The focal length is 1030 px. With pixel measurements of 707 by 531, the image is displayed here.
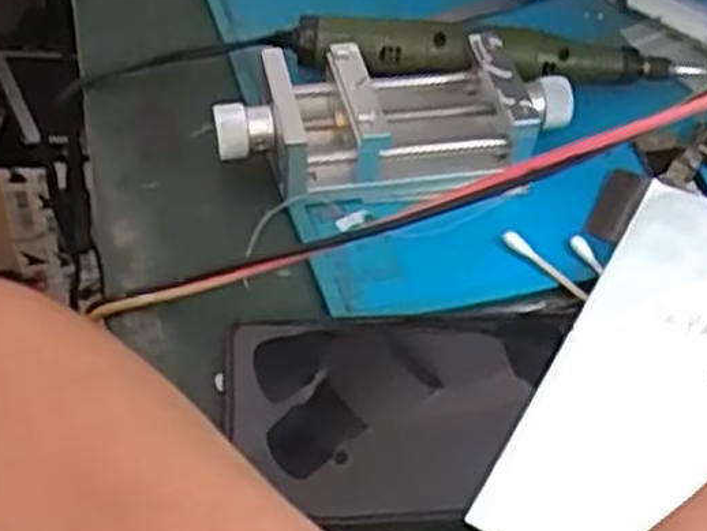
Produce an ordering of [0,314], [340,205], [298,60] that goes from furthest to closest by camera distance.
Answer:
[298,60]
[340,205]
[0,314]

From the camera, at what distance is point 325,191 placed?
1.285 feet

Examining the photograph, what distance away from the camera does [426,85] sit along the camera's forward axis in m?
0.420

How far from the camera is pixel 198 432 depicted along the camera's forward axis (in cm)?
25.9

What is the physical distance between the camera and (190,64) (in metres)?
0.441

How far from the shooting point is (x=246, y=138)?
1.279ft

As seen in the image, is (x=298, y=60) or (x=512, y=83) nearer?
(x=512, y=83)

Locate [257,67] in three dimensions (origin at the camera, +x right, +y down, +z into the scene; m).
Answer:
(-0.041, -0.084, 0.441)

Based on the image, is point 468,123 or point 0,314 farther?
point 468,123

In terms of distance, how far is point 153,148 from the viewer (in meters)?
0.421

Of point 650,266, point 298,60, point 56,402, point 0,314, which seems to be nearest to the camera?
point 56,402

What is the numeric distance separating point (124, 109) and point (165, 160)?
35mm

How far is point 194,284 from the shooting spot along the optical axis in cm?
35.2

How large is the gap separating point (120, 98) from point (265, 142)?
0.079m

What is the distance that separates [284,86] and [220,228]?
0.070 metres

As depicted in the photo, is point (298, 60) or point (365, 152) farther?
point (298, 60)

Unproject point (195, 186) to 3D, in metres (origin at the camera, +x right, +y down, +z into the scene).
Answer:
(-0.061, -0.031, 0.399)

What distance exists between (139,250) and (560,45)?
0.195m

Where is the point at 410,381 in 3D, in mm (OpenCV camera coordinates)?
(34, 70, 621)

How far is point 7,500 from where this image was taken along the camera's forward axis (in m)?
0.253

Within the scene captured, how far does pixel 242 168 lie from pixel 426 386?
26.3 centimetres

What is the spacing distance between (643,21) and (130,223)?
0.255 m

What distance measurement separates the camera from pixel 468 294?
14.48 inches
